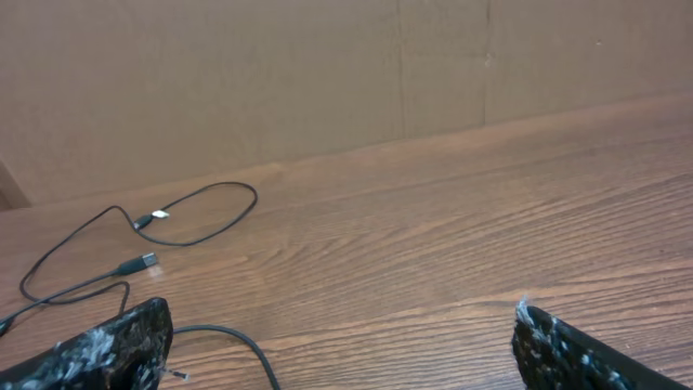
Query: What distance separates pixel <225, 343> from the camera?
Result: 11.9 inches
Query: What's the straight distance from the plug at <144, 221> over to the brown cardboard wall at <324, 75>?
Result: 13.6 inches
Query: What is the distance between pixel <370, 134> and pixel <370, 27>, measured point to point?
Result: 6.8 inches
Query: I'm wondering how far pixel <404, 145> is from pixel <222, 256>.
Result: 13.7 inches
